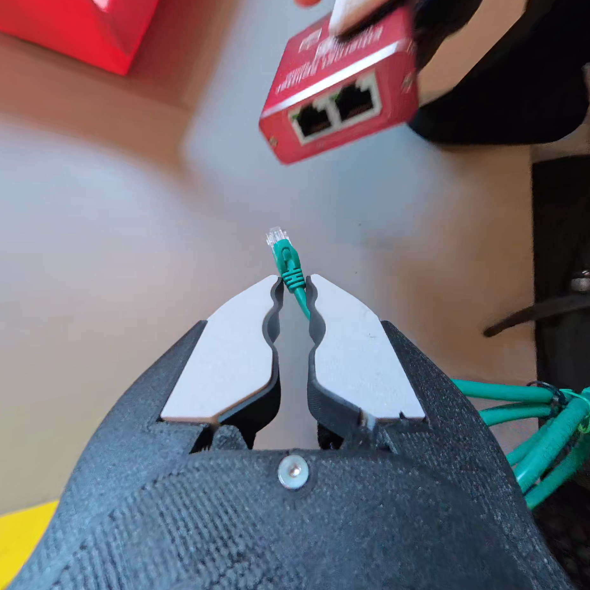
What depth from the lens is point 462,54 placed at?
0.380 ft

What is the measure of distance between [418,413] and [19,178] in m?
0.276

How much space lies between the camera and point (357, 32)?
0.301 feet

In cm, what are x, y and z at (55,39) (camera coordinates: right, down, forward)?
(-16.2, -17.3, 17.4)

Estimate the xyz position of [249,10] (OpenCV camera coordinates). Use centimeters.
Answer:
(-3.8, -23.4, 21.3)

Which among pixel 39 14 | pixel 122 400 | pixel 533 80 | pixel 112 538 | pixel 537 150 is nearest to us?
pixel 112 538

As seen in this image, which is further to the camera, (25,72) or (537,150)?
(537,150)

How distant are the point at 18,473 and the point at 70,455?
31 millimetres

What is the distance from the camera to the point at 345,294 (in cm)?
11.1

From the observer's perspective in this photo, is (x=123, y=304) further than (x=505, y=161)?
No

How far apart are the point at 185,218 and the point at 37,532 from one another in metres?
0.195

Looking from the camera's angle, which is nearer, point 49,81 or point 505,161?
point 49,81

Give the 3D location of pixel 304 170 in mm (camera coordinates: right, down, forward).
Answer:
(7, -100, 207)

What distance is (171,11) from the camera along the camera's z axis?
8.06 inches

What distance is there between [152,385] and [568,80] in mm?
376

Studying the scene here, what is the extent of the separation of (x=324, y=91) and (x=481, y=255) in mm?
201

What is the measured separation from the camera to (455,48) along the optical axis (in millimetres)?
112

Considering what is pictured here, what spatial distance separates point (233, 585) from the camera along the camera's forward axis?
1.46 inches

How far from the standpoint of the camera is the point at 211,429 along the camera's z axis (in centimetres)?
6.2

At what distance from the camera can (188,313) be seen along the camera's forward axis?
187 mm

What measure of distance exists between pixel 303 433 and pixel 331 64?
0.682 feet

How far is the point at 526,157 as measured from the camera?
0.233 m

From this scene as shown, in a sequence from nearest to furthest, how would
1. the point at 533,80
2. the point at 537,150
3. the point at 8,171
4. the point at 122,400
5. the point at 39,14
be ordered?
the point at 122,400
the point at 39,14
the point at 8,171
the point at 533,80
the point at 537,150
